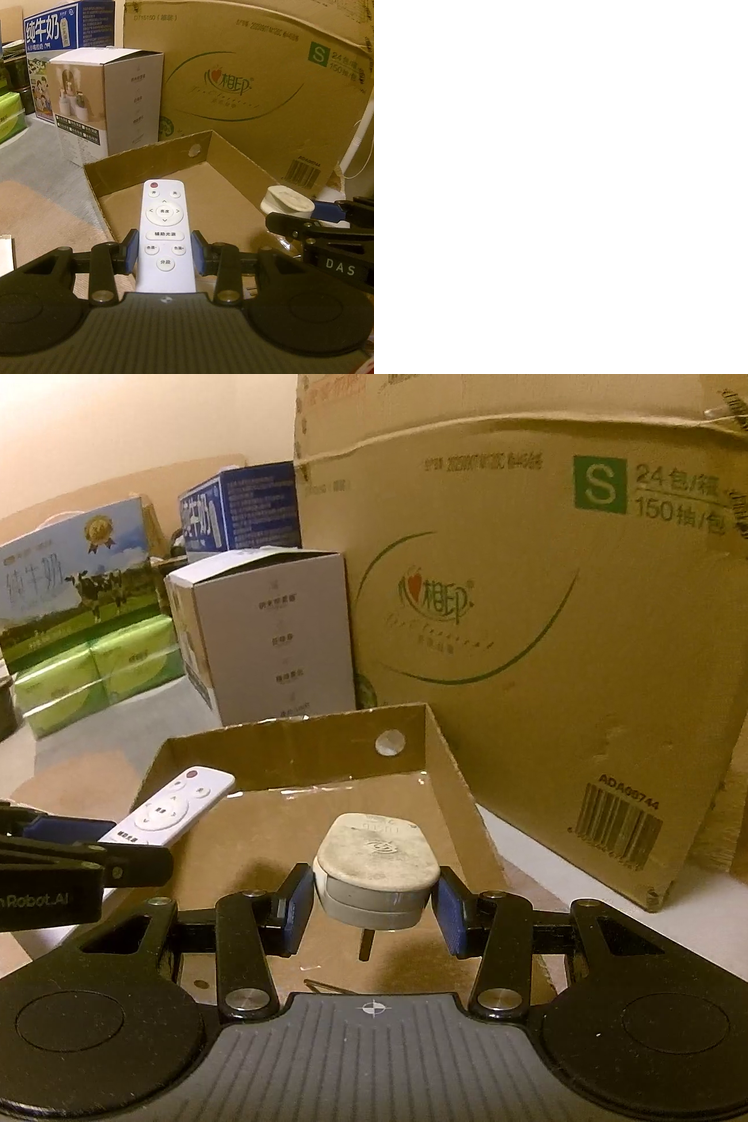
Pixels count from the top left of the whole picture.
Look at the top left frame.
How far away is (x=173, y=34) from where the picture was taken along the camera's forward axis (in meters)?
0.265

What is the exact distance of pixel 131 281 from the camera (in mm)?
206

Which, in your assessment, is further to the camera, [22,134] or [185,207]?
[22,134]

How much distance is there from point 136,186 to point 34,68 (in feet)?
1.264

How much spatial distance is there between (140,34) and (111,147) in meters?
0.201

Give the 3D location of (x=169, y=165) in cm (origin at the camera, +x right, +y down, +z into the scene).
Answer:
(-2.7, -3.3, 33.1)

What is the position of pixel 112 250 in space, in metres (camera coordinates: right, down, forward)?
(-0.036, 0.031, 0.097)

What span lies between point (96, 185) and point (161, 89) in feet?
0.632

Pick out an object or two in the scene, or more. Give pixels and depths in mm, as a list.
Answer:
- tan mat [28,213]: 246 mm
- white remote [165,230]: 152 mm

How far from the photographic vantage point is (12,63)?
1.101 ft

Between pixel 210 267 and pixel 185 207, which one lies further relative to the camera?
pixel 185 207

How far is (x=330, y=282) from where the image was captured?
6.0 centimetres

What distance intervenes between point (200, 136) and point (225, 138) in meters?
0.044

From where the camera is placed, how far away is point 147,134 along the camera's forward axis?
0.349m

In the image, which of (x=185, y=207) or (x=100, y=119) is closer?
(x=185, y=207)

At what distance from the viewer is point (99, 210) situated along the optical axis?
8.20 inches

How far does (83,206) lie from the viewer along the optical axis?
0.275m

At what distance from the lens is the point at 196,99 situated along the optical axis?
32.0cm
